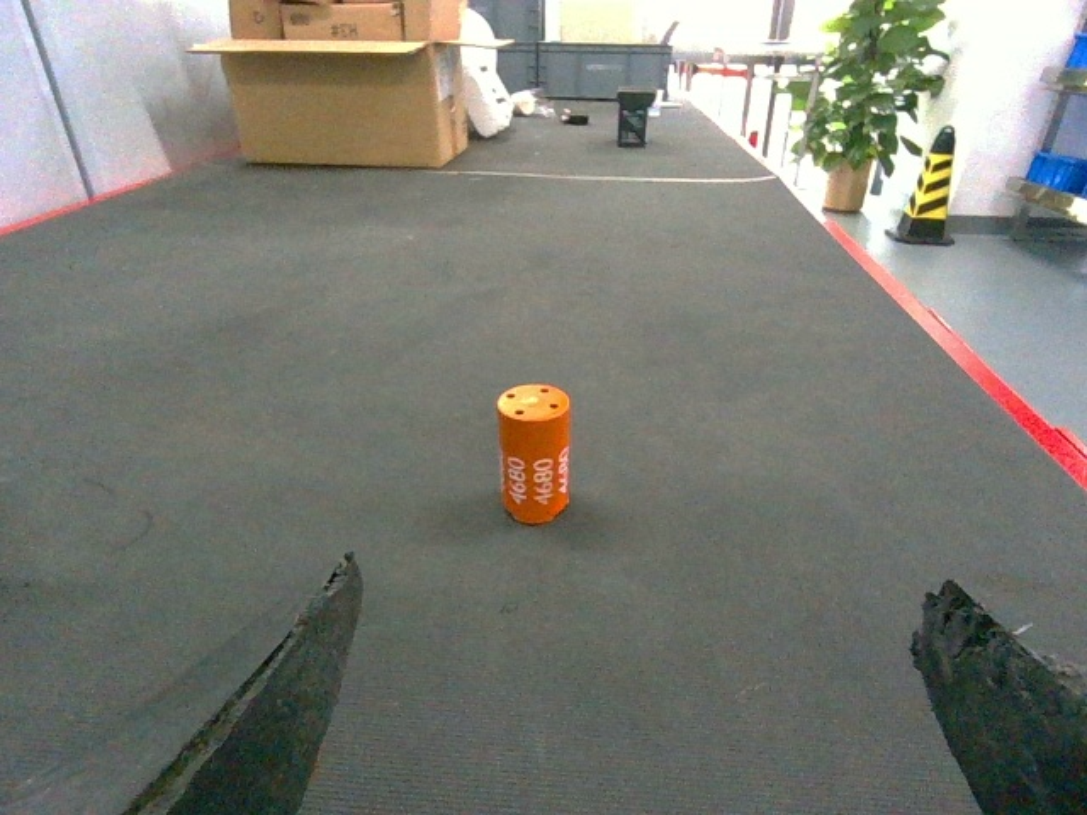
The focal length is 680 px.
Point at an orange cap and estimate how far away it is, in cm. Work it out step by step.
Position in the image: (532, 454)
Edge pixels: (534, 384), (534, 525)
Size in pixels = 525 − 384 = 141 px
True size ≈ 9.2 cm
Depth = focal length × true size / size in pixels = 680 × 9.2 / 141 = 44.4 cm
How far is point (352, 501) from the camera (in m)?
0.466
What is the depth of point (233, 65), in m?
1.411
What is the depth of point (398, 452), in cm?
51.9
